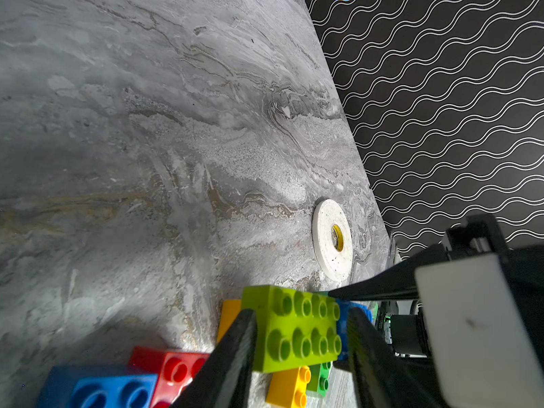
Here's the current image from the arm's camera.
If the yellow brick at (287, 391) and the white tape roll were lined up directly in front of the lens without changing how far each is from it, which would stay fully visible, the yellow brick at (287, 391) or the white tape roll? The yellow brick.
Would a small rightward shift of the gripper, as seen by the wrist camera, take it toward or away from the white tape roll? Toward.
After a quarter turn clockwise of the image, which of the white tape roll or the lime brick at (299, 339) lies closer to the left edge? The lime brick.
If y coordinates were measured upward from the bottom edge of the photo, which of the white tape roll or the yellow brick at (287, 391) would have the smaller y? The yellow brick.
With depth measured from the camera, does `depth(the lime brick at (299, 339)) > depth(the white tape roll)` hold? No.
